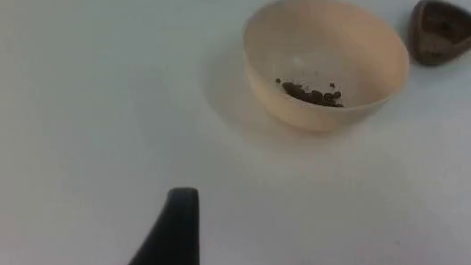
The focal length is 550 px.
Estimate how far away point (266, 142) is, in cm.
49.5
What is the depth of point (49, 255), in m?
0.410
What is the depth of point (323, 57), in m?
0.555
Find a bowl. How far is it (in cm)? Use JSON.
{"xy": [321, 44], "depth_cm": 55.2}
